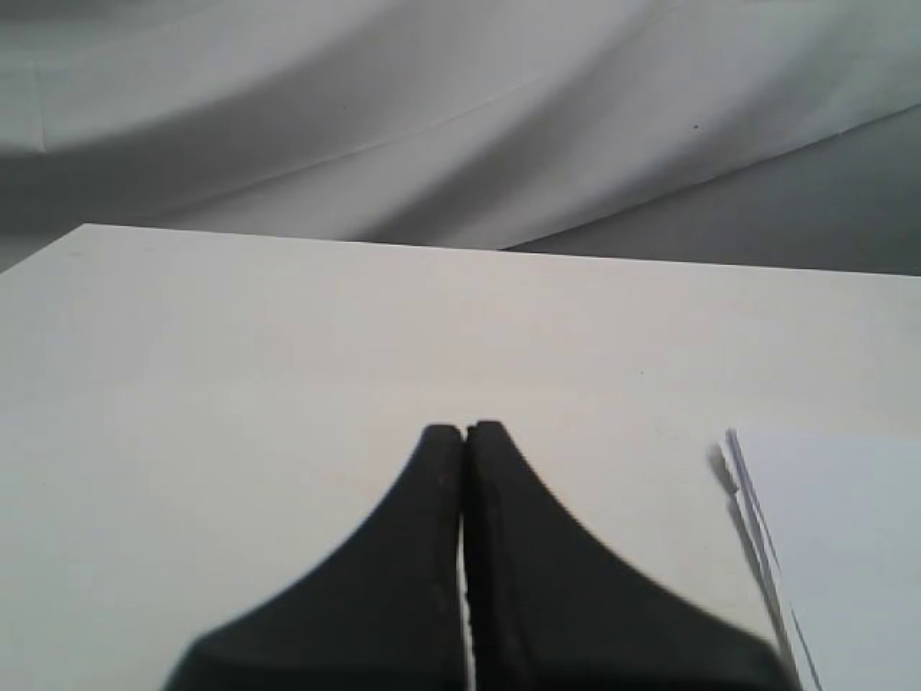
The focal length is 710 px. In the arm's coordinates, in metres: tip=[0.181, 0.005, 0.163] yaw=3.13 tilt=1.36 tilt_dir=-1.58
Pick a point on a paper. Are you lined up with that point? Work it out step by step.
Paper: at (849, 547)
Where the gripper would land, going straight down: below the image
Gap right in the image ~ 0.189 m
Gap up in the image ~ 0.142 m
Image right, in the arm's axes = (cos(yaw), sin(yaw)) = (cos(3.13), sin(3.13)) = (-1.000, 0.012)
Image up, in the arm's axes = (-sin(yaw), cos(yaw)) = (-0.012, -1.000)
Move = gap right * image right + gap up * image up = 0.189 * (-1.000, 0.012) + 0.142 * (-0.012, -1.000) = (-0.191, -0.140) m
New position = tip + move = (0.181, 0.005) + (-0.191, -0.140) = (-0.010, -0.135) m
Distance to move = sqrt((-0.191)**2 + (-0.140)**2) = 0.237 m
Lined up (within 0.02 m)? 0.237 >= 0.02, so no
